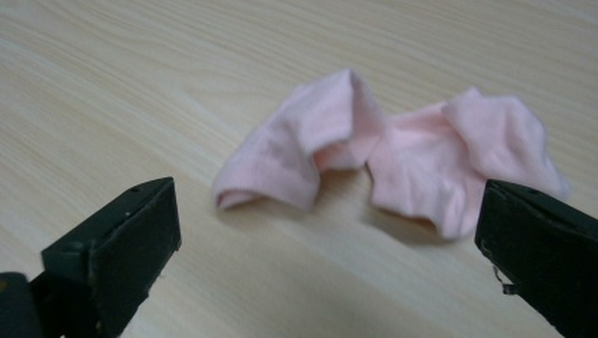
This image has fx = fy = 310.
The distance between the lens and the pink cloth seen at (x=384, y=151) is 194 millimetres.
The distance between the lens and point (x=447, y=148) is 188 millimetres.
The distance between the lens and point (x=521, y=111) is 154 millimetres.
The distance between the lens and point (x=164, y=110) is 215 millimetres.
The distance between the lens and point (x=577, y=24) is 262 millimetres.
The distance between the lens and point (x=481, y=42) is 251 millimetres.
